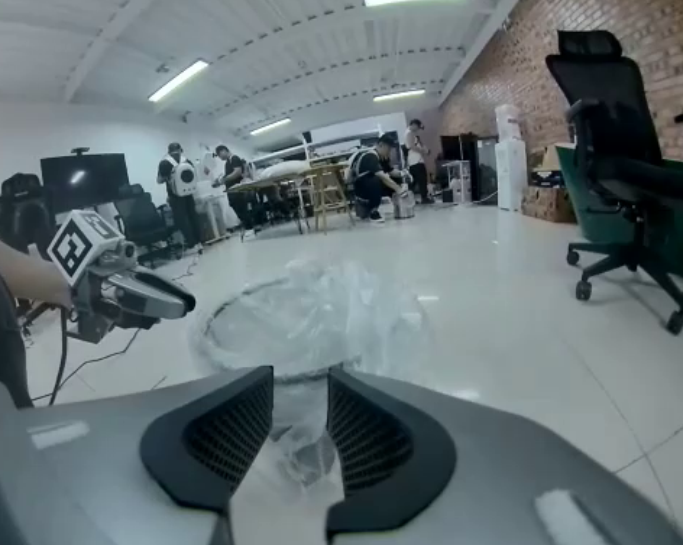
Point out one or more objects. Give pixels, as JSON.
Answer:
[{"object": "bagged basket", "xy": [301, 317]}]

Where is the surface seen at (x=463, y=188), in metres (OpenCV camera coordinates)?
(2.222, -1.466, 3.629)

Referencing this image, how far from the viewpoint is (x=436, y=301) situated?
75.2cm

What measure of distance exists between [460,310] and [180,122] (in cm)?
551.6

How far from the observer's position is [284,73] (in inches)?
121.27

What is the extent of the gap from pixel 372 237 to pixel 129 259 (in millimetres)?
1745

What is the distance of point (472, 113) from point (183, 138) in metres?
5.70

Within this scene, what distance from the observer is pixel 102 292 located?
172 millimetres

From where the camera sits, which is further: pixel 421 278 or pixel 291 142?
pixel 291 142

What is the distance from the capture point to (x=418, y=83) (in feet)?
13.62

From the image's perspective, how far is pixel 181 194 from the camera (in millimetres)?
2309

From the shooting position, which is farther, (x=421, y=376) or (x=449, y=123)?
(x=449, y=123)

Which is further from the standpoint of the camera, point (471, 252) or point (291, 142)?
point (291, 142)

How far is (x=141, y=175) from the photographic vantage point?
2.55 m

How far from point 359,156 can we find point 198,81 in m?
3.14

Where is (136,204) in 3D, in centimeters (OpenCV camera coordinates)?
(-273.8, -93.7, 210.5)

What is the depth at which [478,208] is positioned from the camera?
277.0 centimetres

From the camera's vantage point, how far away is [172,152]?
7.293 feet
